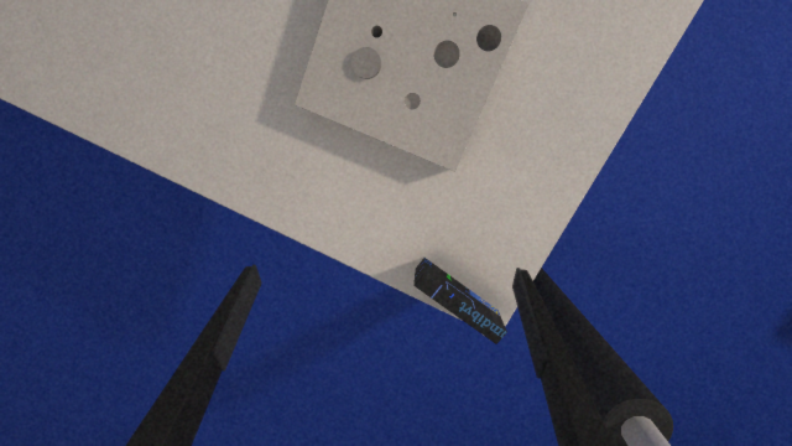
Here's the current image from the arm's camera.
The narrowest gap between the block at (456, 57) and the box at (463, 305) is 4.6 inches.
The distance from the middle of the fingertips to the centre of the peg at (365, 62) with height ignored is 5.4 inches.
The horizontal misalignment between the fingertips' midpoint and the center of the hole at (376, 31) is 6.5 inches.
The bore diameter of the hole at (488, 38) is 1.0 inches.
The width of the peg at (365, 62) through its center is 1.2 inches.
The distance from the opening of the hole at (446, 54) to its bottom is 0.7 inches.
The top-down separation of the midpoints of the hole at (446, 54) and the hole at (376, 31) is 3.0 inches.
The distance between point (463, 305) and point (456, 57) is 10.8 inches.
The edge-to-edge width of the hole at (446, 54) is 1.1 inches.
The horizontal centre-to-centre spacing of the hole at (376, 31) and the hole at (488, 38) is 4.6 inches.
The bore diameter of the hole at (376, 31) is 0.5 inches.
